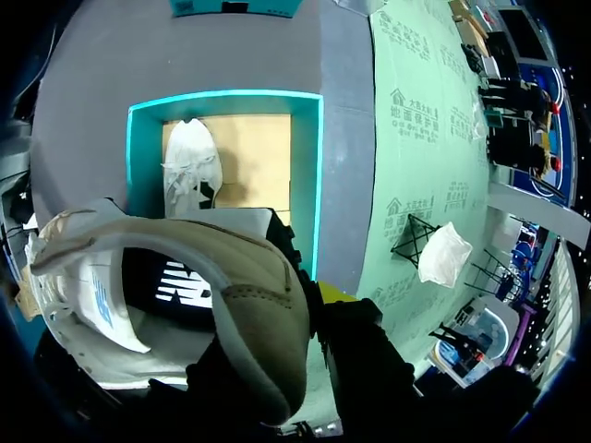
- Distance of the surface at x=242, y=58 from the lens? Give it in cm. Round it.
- It's about 31cm away.
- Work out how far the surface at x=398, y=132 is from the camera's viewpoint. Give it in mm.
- 1426mm or so.
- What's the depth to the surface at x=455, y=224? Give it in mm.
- Roughly 2233mm.
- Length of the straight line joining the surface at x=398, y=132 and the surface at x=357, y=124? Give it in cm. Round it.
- It comes to 45cm.
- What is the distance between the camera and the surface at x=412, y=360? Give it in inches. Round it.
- Somewhere near 142in.
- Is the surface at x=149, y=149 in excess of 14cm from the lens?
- yes
